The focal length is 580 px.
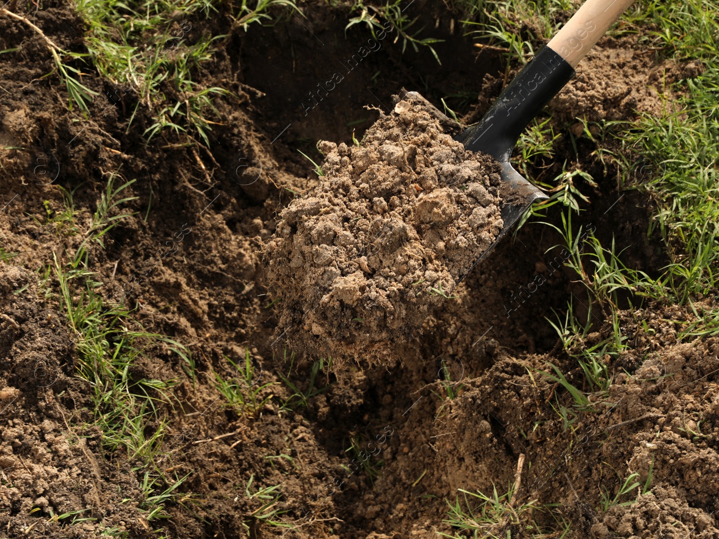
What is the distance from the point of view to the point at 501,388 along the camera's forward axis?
2036 millimetres

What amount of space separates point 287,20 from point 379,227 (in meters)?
1.18

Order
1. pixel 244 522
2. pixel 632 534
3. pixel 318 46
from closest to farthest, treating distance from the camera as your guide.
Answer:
1. pixel 632 534
2. pixel 244 522
3. pixel 318 46

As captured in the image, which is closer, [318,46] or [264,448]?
[264,448]

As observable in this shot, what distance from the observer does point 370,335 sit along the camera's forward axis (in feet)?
6.03

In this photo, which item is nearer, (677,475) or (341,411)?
(677,475)

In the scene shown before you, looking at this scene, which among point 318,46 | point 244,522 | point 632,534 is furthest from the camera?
point 318,46

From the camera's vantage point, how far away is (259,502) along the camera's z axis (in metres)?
2.08

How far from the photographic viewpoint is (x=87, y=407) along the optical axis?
1.97 metres

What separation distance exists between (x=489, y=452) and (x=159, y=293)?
4.46 ft

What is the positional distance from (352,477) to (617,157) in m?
1.56

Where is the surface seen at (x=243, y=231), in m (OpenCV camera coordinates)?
(-0.48, -0.16, 2.43)

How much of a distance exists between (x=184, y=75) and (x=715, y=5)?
2209mm

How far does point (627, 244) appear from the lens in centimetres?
215

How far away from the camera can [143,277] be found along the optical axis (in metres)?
2.25

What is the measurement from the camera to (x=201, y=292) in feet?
7.62

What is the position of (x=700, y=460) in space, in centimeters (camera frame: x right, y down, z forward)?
(99, 56, 172)

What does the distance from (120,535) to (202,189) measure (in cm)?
131

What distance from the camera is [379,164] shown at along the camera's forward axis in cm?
200

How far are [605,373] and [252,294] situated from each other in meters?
1.35

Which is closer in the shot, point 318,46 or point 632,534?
point 632,534

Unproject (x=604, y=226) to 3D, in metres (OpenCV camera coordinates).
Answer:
(0.92, -0.16, 2.21)

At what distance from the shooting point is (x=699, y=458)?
172 cm
